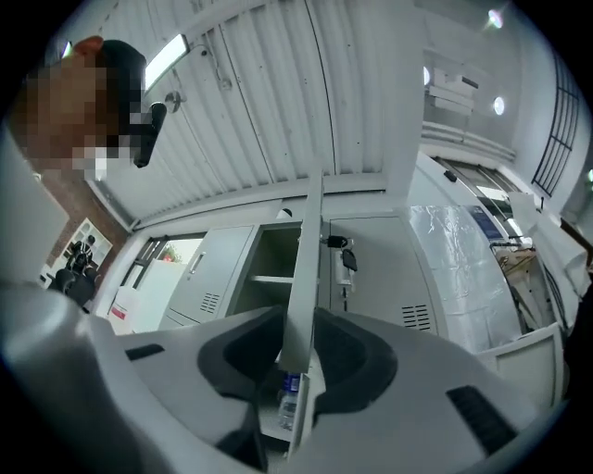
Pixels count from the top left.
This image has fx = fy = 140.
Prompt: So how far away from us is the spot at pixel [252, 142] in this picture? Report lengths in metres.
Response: Around 1.268 m.

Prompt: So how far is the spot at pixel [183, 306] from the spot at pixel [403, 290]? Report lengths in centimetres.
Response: Close to 70.0 cm.

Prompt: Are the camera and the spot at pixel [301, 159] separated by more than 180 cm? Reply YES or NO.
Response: NO

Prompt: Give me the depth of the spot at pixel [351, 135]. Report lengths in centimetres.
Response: About 111.4 cm.

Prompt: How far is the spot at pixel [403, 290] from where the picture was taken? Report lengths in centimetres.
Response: It's about 29.3 cm away.

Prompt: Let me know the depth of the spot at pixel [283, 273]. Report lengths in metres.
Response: I'd say 0.707 m.

